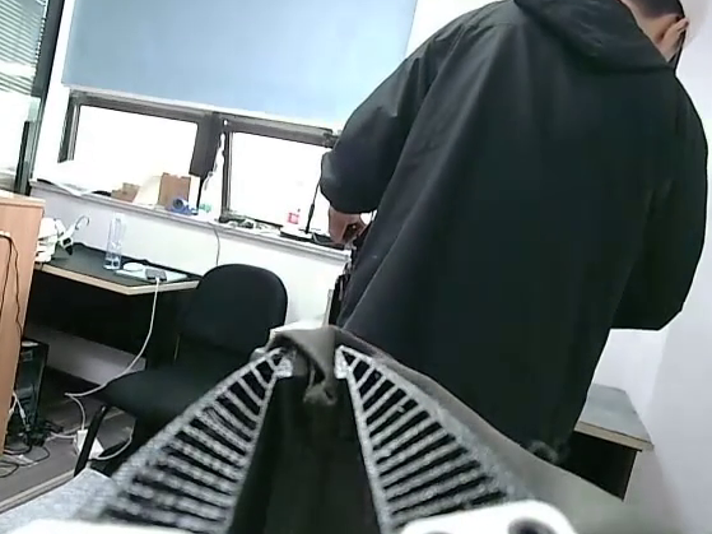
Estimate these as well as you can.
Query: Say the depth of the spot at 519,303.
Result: It's about 70.5 centimeters away.
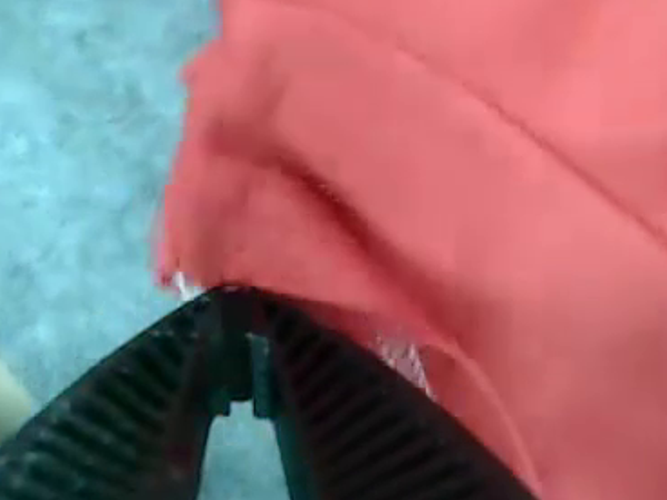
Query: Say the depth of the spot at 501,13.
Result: It's about 10.9 centimeters away.
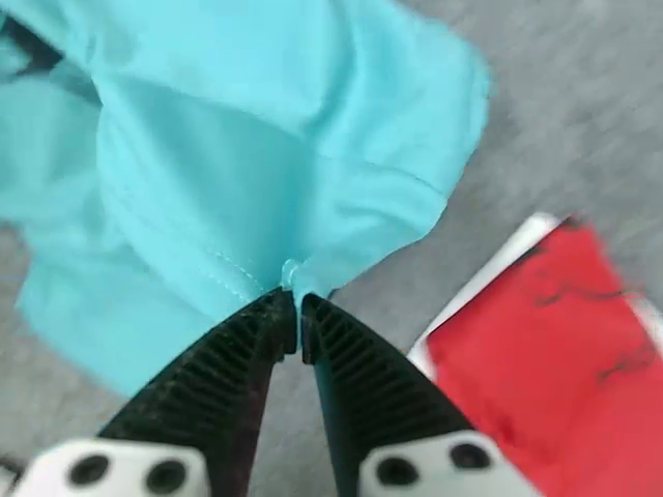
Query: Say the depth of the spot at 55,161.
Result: It's about 21.4 centimeters away.
